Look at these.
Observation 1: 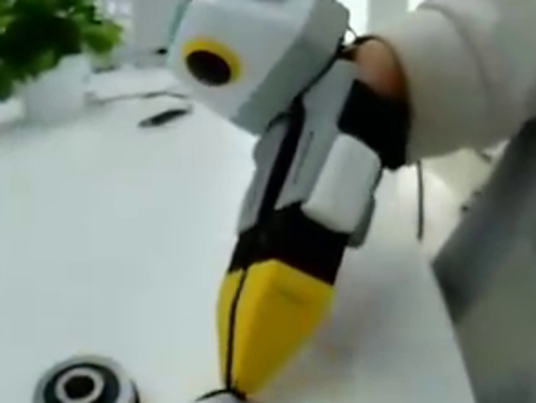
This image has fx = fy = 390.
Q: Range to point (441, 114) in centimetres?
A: roughly 19 centimeters
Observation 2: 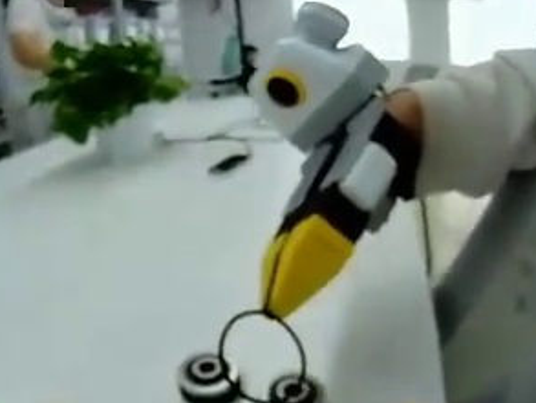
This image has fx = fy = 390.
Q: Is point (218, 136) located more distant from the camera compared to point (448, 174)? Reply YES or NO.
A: YES
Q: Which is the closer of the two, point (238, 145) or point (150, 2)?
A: point (238, 145)
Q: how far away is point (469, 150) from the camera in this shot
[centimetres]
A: roughly 26 centimeters
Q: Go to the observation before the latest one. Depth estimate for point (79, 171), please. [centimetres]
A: roughly 40 centimeters
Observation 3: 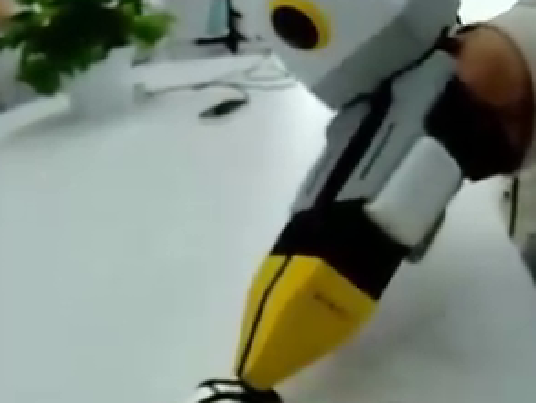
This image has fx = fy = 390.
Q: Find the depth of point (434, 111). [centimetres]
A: roughly 12 centimeters
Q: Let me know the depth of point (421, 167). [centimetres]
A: roughly 11 centimeters
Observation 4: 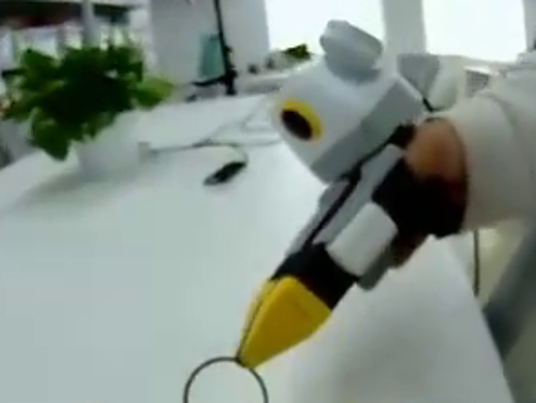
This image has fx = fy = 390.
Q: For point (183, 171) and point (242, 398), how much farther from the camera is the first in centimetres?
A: roughly 51 centimeters
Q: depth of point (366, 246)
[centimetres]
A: roughly 18 centimeters
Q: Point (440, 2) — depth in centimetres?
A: roughly 448 centimeters
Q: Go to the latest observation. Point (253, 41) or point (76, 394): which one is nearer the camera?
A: point (76, 394)
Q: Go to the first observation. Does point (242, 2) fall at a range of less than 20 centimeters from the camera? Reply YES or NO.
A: YES
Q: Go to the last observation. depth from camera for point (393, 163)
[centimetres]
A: roughly 19 centimeters
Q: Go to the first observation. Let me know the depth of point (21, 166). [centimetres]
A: roughly 43 centimeters
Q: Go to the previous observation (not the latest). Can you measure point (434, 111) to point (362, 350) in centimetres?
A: roughly 11 centimeters
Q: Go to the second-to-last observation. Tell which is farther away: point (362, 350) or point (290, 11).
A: point (362, 350)
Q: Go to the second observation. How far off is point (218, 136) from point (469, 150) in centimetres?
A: roughly 83 centimeters
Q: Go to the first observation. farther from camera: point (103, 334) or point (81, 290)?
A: point (81, 290)
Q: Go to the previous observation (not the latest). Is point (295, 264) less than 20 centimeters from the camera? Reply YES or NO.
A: YES
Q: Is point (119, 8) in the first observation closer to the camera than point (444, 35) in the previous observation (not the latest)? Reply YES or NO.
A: NO
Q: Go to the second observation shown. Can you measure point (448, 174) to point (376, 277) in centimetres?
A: roughly 14 centimeters
